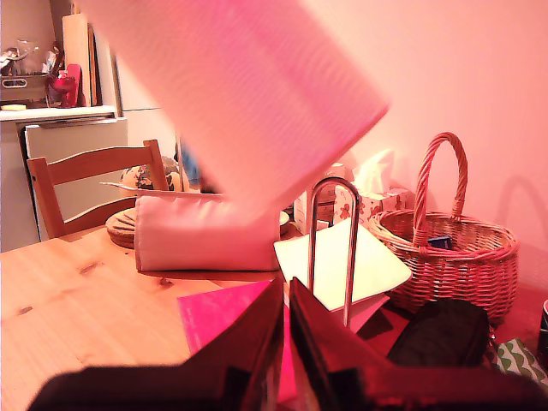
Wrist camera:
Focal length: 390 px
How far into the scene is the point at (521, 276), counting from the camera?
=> The camera is 68 cm from the point at (521, 276).
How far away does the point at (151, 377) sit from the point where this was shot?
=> It's roughly 6 cm from the lens.
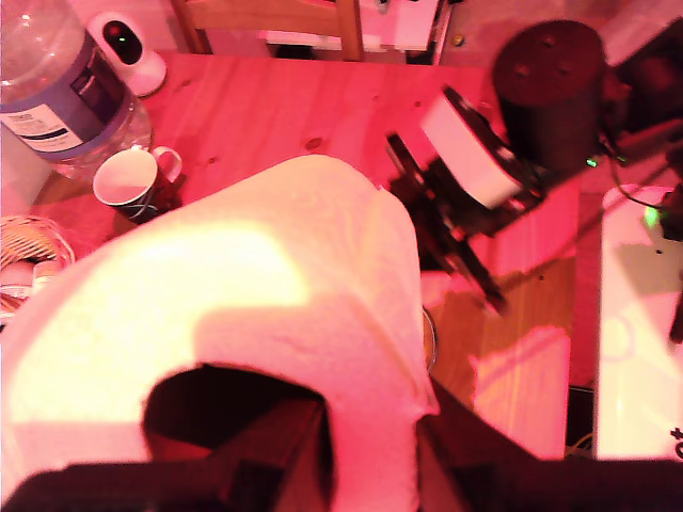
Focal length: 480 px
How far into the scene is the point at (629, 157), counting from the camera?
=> The camera is 31 cm from the point at (629, 157).
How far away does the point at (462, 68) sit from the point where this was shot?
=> It's roughly 69 cm from the lens.
